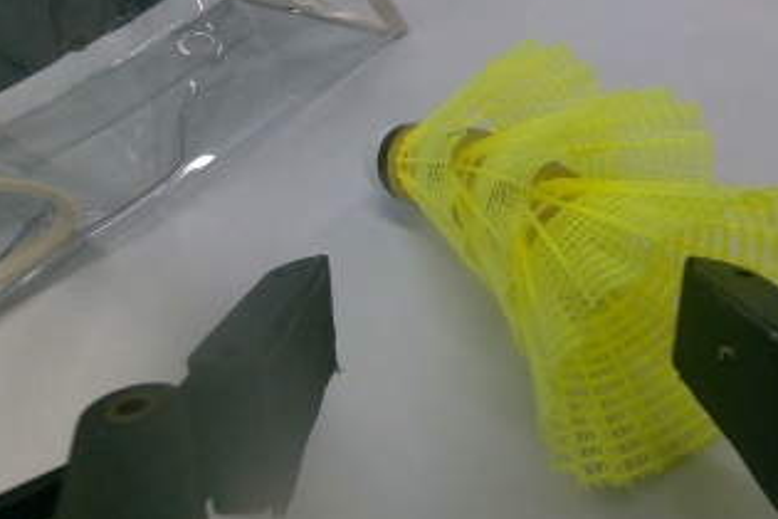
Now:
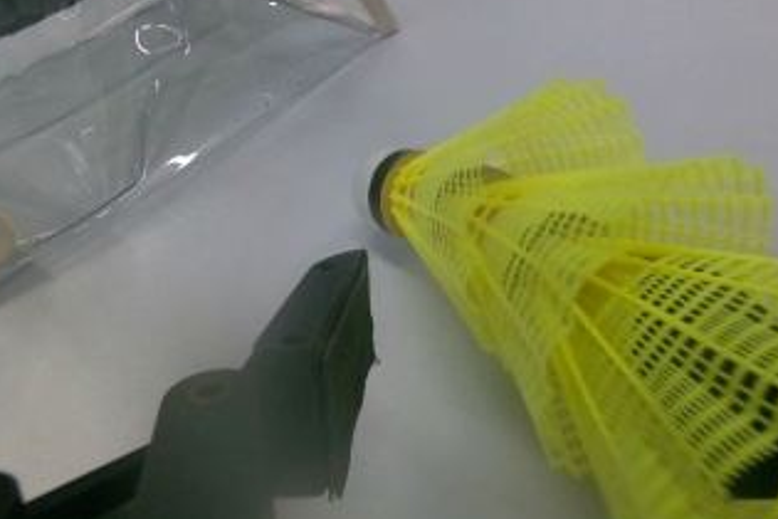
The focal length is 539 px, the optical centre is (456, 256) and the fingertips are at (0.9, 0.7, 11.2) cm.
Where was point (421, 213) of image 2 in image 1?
[420, 166]
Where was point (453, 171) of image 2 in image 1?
[445, 133]
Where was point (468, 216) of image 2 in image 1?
[457, 165]
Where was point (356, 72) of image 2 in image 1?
[371, 70]
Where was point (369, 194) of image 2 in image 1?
[377, 164]
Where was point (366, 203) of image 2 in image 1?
[376, 173]
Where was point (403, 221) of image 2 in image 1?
[406, 179]
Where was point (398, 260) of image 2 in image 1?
[403, 221]
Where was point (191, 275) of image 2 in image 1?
[224, 246]
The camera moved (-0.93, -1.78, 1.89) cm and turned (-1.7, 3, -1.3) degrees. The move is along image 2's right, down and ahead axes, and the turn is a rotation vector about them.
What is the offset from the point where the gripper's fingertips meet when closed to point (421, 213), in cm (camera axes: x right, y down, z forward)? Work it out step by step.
Same point in image 1: (420, 166)
Lens distortion: small
With the camera's turn undone = (420, 166) rotated by (1.7, -3, 1.3) degrees = (394, 148)
Shift in y = 148 - 213 = -65 px
Pixels from centre = 148 - 256 = -108 px
Depth = (focal length * move down - pixels from centre * move ahead) / shift = (539 * (-1.78) - (-108) * 1.89) / (-65) = (-959.42 - (-204.12)) / (-65) = -755.3 / (-65) = 11.6 cm
Right of the camera = (x - centre x) * depth / focal length = (421 - 456) * 11.6 / 539 = -0.8 cm
Down from the camera = (y - centre y) * depth / focal length = (213 - 256) * 11.6 / 539 = -0.9 cm
Offset = (right, down, depth) - fingertips = (-0.8, -0.9, 11.6) - (0.9, 0.7, 11.2) = (-1.7, -1.6, 0.4) cm
Between the fingers? maybe
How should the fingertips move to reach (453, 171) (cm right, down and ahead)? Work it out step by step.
Same point in image 1: (445, 133)
Lens distortion: small
With the camera's turn undone = (445, 133) rotated by (1.7, -3, 1.3) degrees = (420, 115)
Shift in y = 115 - 171 = -56 px
Pixels from centre = 115 - 256 = -141 px
Depth = (focal length * move down - pixels from centre * move ahead) / shift = (539 * (-1.78) - (-141) * 1.89) / (-56) = (-959.42 - (-266.49)) / (-56) = -692.93 / (-56) = 12.4 cm
Right of the camera = (x - centre x) * depth / focal length = (453 - 456) * 12.4 / 539 = -0.1 cm
Down from the camera = (y - centre y) * depth / focal length = (171 - 256) * 12.4 / 539 = -2.0 cm
Offset = (right, down, depth) - fingertips = (-0.1, -2.0, 12.4) - (0.9, 0.7, 11.2) = (-1.0, -2.7, 1.2) cm
Between the fingers? no
